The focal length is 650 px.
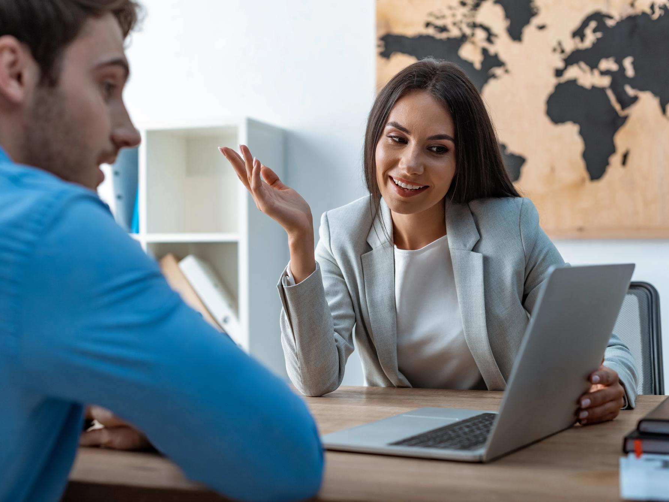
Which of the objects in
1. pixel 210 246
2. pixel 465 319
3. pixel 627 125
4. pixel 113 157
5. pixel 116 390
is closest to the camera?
pixel 116 390

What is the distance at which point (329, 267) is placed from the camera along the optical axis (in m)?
1.59

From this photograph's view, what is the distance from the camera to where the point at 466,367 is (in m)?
1.54

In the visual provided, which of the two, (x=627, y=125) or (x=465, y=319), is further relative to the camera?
(x=627, y=125)

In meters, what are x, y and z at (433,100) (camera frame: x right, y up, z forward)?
(0.23, 0.35, 1.52)

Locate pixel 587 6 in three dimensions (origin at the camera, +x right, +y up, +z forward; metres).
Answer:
(0.94, 0.91, 2.42)

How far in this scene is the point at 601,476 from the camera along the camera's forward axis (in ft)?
2.32

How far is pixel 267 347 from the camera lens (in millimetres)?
2645

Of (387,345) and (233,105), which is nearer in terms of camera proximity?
(387,345)

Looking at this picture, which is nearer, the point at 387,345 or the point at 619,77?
the point at 387,345

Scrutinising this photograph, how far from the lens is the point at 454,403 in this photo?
118cm

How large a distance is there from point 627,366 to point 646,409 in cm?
9

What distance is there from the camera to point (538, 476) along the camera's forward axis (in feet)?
2.32

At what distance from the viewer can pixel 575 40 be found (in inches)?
95.9

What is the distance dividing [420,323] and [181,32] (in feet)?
6.66

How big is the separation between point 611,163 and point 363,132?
37.8 inches

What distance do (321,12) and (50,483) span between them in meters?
2.47

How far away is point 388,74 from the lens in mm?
2645

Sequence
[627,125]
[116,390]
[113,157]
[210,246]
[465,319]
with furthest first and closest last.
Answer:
[210,246] > [627,125] > [465,319] > [113,157] > [116,390]

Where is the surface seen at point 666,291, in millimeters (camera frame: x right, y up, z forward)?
(1215, -148, 2382)

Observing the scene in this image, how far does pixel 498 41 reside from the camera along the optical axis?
8.30 ft

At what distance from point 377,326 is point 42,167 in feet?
3.27

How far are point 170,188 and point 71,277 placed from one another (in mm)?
2338
